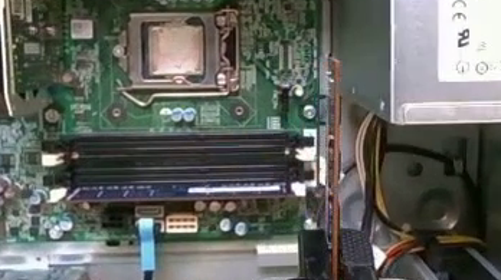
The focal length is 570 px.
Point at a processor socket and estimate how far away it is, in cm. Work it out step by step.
Location: (177, 52)
Opposite edges: (125, 50), (238, 50)
Size in pixels = 238 - 125 = 113 px
Actual size ≈ 6.7 cm
Distance from the camera = focal length × actual size / size in pixels = 570 × 6.7 / 113 = 33.8 cm
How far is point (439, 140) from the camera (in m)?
0.375
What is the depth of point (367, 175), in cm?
36.1
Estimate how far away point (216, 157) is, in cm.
34.9
